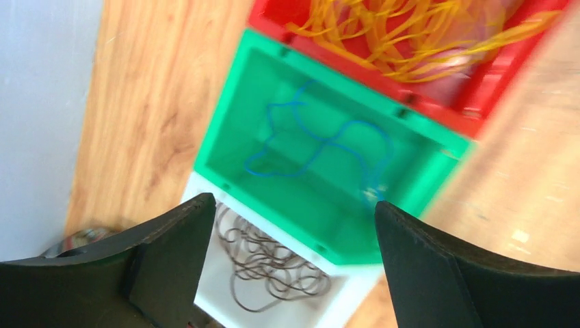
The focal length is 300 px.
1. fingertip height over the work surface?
0.141m
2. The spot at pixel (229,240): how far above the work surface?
0.016m
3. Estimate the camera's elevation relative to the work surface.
0.274m
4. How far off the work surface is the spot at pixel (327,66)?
0.078m
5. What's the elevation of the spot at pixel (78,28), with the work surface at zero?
0.024m
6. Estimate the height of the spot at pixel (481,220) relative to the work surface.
0.000m
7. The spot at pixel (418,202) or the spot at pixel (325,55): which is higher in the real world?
The spot at pixel (325,55)
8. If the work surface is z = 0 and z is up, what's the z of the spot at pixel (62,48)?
0.037m
